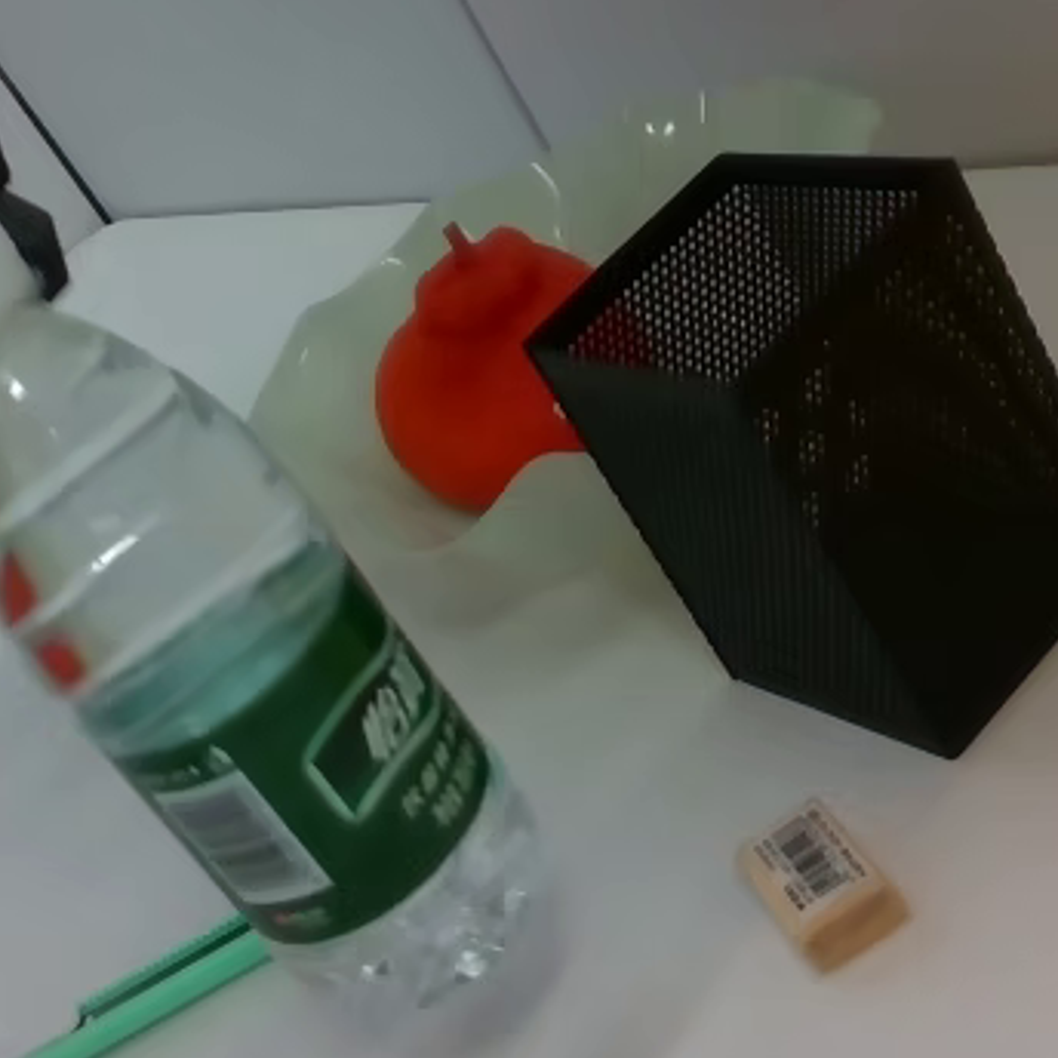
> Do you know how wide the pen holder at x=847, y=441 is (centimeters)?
Roughly 9.8 centimeters
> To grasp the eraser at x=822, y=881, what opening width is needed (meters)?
Roughly 0.024 meters
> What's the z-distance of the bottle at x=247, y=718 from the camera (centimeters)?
Roughly 34.9 centimeters
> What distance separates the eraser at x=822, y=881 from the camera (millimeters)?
Roughly 383 millimeters
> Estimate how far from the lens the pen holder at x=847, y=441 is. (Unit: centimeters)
Roughly 37.7 centimeters
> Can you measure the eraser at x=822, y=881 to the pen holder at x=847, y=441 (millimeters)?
Roughly 90 millimeters
